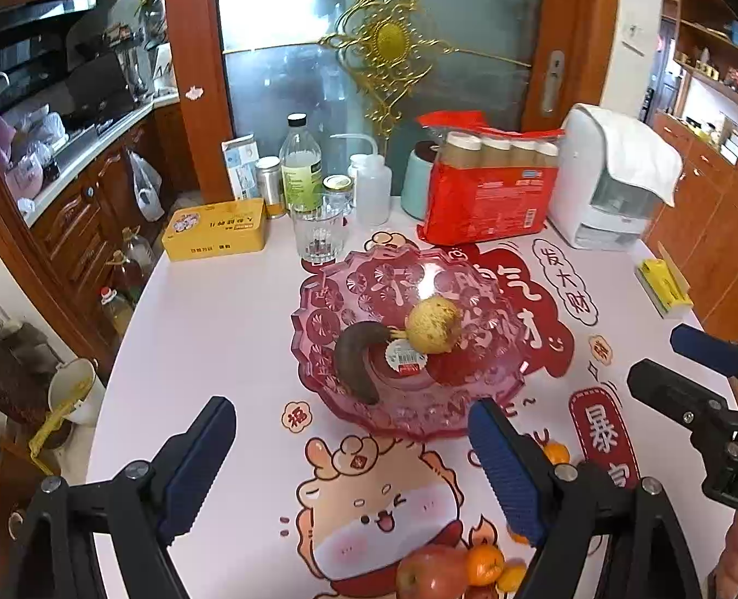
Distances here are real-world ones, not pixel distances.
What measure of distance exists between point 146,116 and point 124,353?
5.910ft

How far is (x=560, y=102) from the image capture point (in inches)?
21.94

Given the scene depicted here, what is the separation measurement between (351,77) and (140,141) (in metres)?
1.584

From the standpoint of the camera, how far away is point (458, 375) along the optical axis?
0.400 metres

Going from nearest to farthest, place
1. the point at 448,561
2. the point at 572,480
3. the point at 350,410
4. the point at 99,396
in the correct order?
1. the point at 572,480
2. the point at 448,561
3. the point at 350,410
4. the point at 99,396

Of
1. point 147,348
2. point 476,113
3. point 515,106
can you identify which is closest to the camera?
point 147,348

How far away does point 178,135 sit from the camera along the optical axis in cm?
164.8

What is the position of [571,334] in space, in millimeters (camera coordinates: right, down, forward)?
(324, 52, 466)

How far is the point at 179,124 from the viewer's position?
63.11 inches

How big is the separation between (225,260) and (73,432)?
3.880ft

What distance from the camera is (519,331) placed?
1.235 feet

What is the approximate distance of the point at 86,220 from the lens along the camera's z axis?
40.16 inches

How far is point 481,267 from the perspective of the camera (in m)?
0.556

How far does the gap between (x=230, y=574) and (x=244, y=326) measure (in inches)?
12.74

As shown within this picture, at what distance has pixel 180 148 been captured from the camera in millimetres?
1707

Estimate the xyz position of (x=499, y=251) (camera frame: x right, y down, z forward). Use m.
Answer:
(0.242, -0.089, 0.587)

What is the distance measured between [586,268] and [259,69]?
0.737 meters

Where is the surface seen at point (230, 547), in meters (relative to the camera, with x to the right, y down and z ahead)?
(-0.138, 0.254, 0.253)

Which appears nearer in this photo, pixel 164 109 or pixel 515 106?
pixel 515 106

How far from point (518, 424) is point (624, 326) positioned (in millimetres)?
324

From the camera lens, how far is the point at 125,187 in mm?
1313

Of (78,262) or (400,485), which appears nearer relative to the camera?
(400,485)
